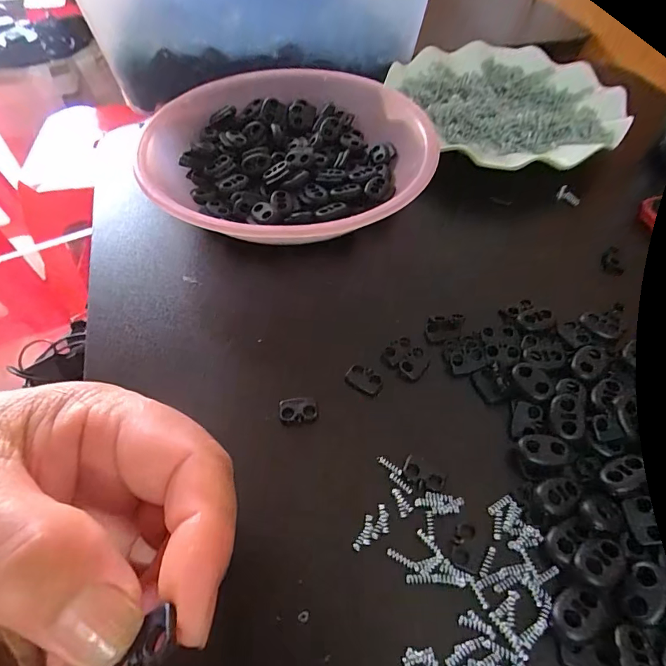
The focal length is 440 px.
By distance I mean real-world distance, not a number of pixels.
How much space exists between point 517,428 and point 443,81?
311 millimetres

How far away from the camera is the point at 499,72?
0.387 meters

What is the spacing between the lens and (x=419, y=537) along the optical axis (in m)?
0.175

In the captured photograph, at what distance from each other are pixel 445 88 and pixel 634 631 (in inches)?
14.79

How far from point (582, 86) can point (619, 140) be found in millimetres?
86

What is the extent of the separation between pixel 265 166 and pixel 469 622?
0.278 metres

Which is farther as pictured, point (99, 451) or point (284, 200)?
point (284, 200)

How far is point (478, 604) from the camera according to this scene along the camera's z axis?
6.38 inches

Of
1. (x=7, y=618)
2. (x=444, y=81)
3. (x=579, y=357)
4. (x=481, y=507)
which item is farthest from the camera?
(x=444, y=81)

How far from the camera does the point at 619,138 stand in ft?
1.038

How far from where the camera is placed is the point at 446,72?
0.387 metres

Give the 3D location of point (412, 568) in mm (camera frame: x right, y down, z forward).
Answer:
(30, 90, 169)

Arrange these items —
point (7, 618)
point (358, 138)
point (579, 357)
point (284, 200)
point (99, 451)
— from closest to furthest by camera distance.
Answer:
1. point (7, 618)
2. point (99, 451)
3. point (579, 357)
4. point (284, 200)
5. point (358, 138)

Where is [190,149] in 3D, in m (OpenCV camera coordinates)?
(-0.100, -0.128, 0.309)

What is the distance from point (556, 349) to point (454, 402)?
0.200ft

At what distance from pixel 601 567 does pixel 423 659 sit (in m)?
0.072

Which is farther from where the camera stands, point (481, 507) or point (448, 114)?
point (448, 114)

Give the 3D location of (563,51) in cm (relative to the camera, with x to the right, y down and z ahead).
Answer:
(25.1, -30.6, 48.3)

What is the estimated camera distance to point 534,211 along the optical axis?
311mm

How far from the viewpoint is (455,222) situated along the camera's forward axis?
1.035 ft

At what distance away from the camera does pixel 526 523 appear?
17.8 centimetres

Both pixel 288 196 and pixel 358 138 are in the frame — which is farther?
pixel 358 138

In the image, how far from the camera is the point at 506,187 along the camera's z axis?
0.303m
